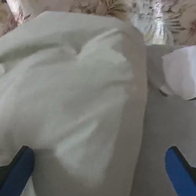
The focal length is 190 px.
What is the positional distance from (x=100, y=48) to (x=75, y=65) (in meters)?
0.029

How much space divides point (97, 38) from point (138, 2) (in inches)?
8.58

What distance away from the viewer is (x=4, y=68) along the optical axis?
182 mm

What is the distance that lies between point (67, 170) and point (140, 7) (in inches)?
13.20

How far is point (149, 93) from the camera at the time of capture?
21.6cm

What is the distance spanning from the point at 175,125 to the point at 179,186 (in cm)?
10.5

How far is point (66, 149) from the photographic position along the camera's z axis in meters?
0.116

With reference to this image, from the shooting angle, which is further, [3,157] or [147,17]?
[147,17]

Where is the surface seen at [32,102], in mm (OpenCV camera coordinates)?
(-51, 3, 144)

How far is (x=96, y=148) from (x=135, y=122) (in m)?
0.036

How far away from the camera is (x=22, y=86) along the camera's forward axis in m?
0.158

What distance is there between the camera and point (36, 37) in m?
0.176

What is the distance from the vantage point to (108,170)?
0.360 feet

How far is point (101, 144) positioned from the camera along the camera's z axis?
0.116 m

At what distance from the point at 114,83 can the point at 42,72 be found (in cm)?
6.4

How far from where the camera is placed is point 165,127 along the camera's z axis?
18.2 cm

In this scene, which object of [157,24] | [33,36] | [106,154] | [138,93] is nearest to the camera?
[106,154]

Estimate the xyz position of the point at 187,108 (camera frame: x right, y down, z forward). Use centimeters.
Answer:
(9.7, 1.1, 19.0)

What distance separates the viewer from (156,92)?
21.4 centimetres

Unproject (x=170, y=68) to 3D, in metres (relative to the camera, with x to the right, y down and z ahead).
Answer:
(0.095, -0.039, 0.235)

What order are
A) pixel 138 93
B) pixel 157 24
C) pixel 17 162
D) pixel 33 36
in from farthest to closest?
1. pixel 157 24
2. pixel 33 36
3. pixel 138 93
4. pixel 17 162

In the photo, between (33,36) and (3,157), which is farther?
(33,36)

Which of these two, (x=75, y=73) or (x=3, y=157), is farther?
(x=75, y=73)
